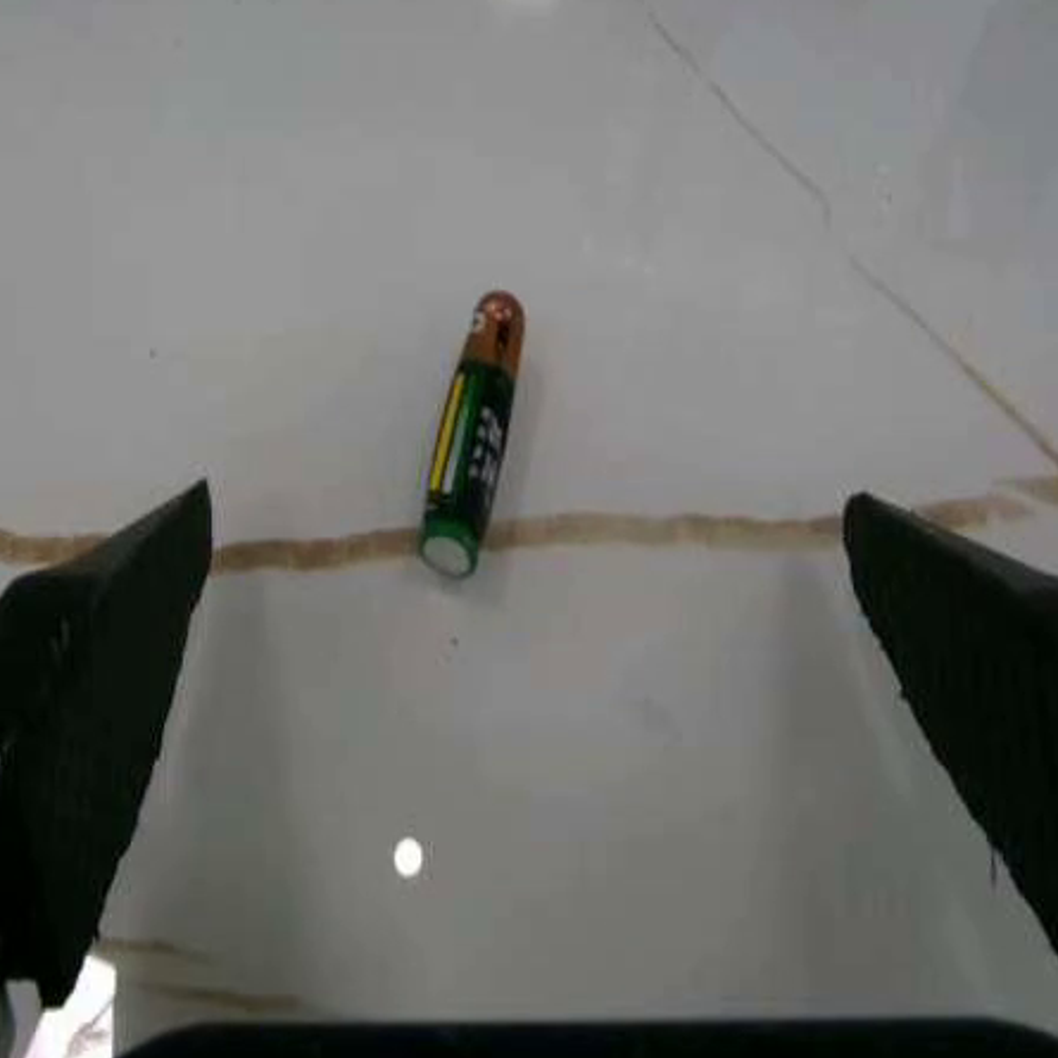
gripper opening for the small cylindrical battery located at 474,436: 12 millimetres
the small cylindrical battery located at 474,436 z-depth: 127 millimetres
